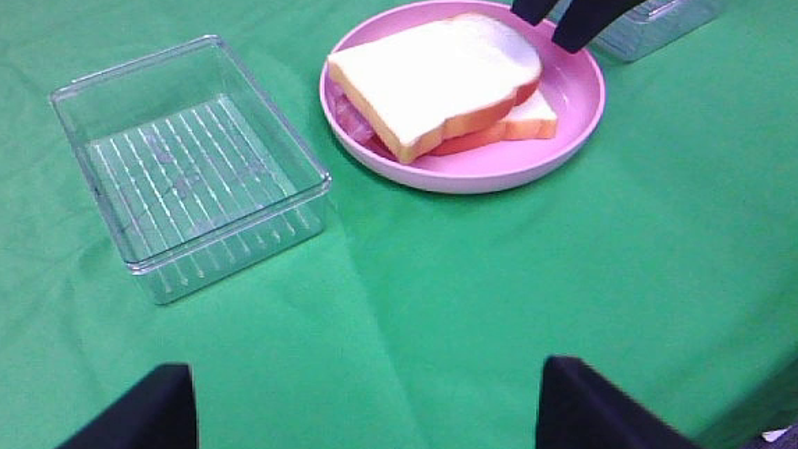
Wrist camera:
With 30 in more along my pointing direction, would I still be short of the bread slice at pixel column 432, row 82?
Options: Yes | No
No

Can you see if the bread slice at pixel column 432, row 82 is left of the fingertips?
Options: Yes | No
No

